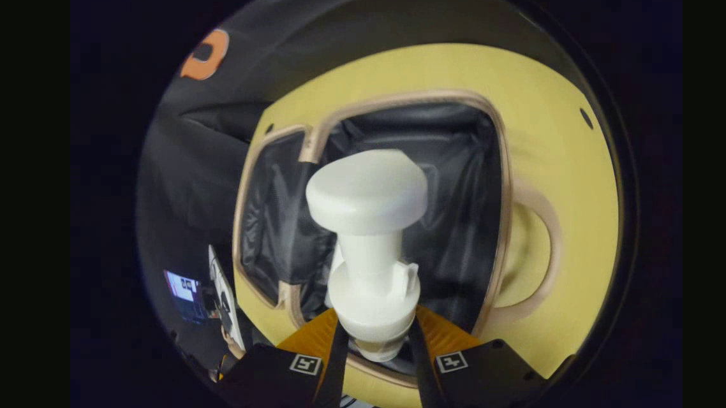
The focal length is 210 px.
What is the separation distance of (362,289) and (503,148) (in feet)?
0.517

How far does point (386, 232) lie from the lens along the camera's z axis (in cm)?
6.0

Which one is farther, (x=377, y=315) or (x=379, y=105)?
(x=379, y=105)

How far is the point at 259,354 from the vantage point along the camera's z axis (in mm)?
62

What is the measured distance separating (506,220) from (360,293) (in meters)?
0.126

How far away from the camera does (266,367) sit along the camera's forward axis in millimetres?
54

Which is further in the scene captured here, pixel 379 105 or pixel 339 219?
pixel 379 105

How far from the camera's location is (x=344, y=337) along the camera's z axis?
94 mm

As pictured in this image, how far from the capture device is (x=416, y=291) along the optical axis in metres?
0.083

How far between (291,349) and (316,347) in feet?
0.044

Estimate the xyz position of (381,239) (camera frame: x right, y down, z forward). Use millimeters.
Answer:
(6, 12, 62)

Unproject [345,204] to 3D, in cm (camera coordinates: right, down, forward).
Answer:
(-0.5, 0.0, 5.6)

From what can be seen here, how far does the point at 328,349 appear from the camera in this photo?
78mm

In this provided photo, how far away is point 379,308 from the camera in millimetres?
79

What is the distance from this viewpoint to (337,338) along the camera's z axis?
0.088m
